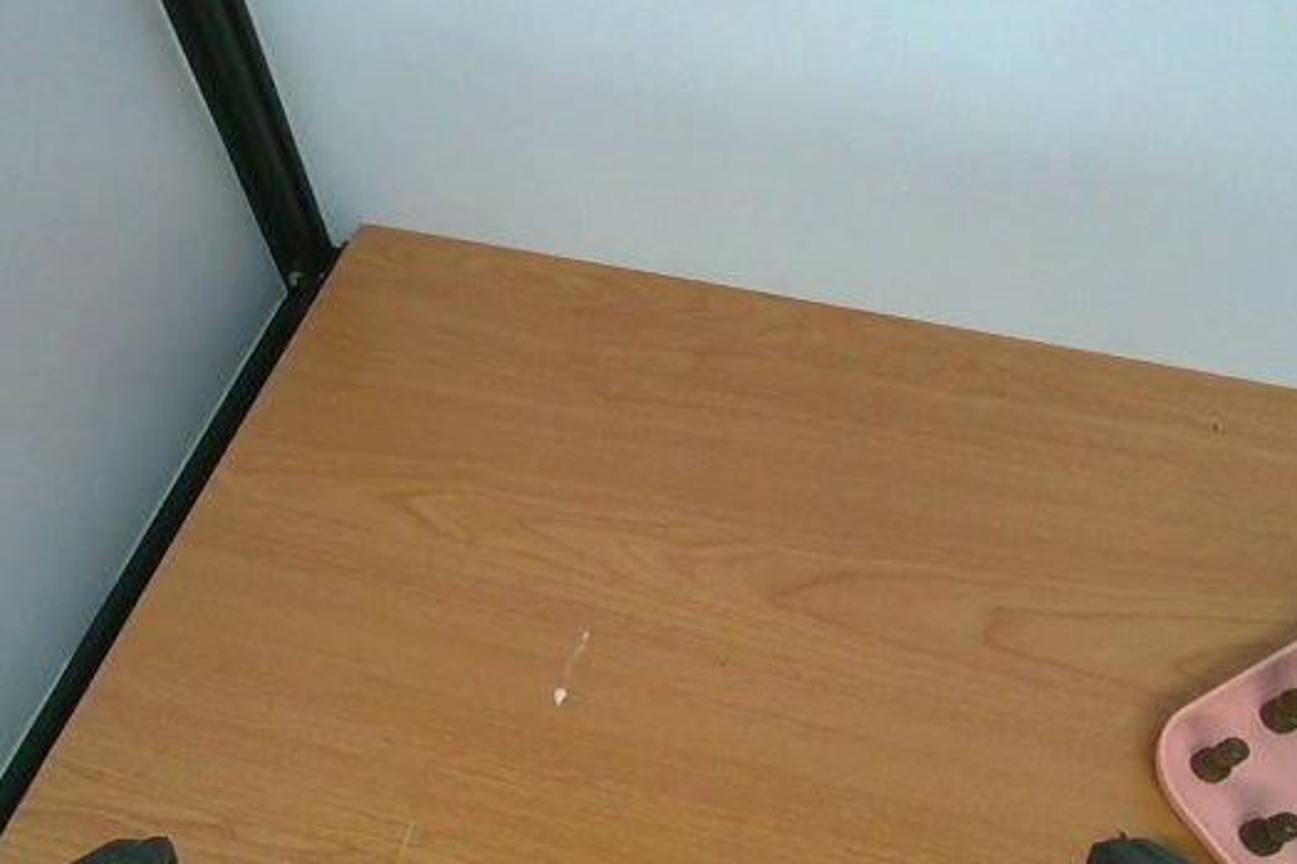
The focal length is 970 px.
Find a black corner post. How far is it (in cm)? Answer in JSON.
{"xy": [241, 112], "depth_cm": 54.5}
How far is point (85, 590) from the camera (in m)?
0.529
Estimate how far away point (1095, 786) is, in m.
0.433
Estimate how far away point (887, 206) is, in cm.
51.9
